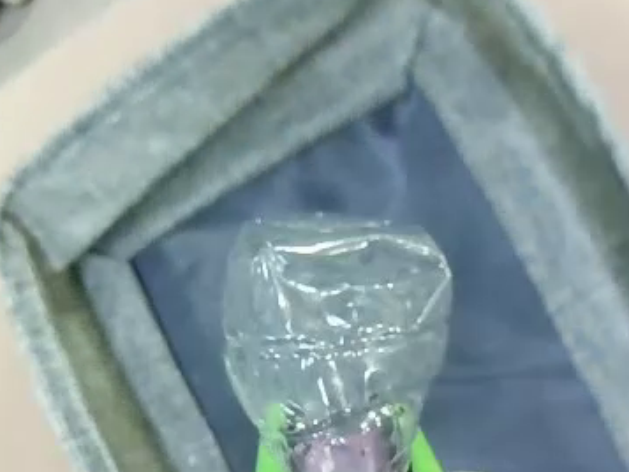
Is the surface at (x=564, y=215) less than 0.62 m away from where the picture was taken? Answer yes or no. Yes
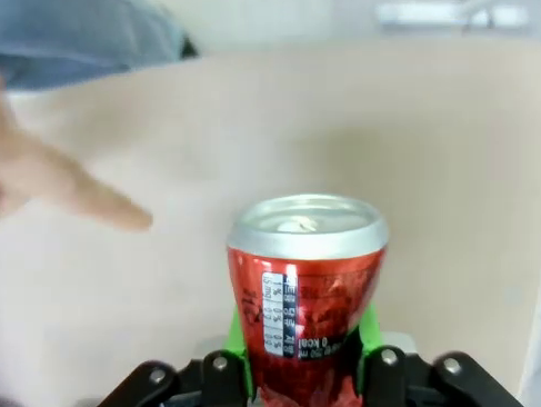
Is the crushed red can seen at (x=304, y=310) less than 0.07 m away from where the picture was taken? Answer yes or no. No
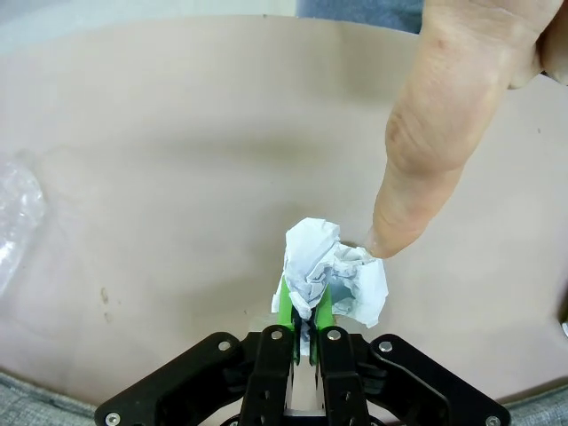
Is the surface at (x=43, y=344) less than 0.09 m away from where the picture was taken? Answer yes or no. No
